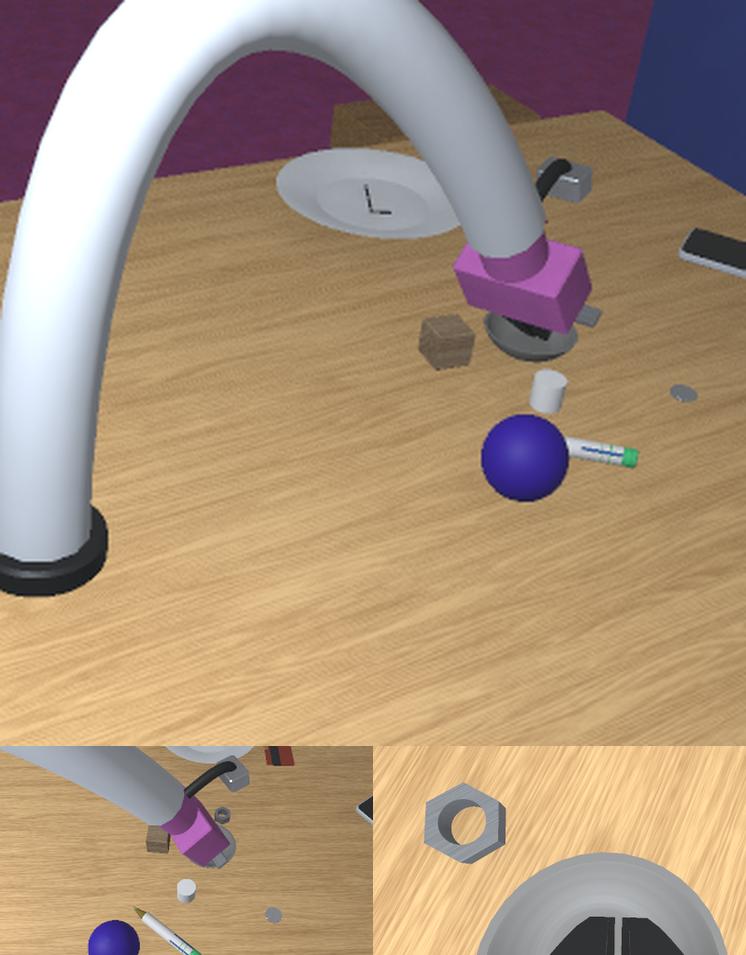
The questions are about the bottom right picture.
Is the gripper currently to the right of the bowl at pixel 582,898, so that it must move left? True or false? true
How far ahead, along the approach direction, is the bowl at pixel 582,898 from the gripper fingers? around 1.2 cm
